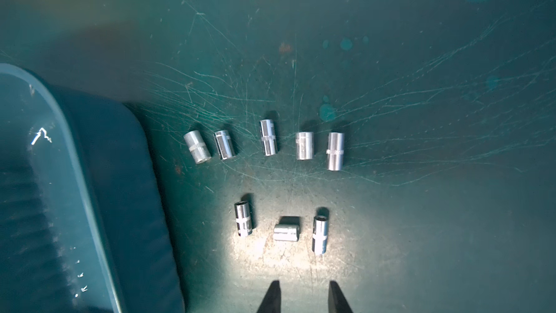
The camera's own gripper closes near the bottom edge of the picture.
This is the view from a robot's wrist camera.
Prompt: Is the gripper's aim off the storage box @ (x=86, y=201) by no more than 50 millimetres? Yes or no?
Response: no

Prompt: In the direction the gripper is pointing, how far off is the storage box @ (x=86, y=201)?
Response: About 46 millimetres, forward only.

